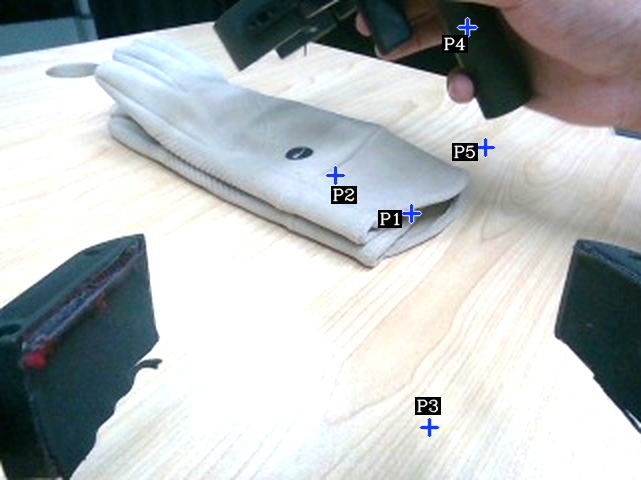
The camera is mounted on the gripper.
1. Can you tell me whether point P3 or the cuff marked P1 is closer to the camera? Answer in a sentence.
Of point P3 and the cuff marked P1, the one in front from the camera's view is point P3.
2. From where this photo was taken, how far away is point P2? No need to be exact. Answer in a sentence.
Point P2 has a depth from the camera of 0.22 m.
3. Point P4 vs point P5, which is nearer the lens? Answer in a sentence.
Measured from the camera, the closer of point P4 and point P5 is point P4.
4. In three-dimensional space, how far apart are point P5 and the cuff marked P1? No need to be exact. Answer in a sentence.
Between point P5 and the cuff marked P1, the distance is 0.13 m.
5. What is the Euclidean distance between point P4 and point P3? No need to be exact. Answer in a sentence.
The Euclidean distance from point P4 to point P3 measures 0.18 m.
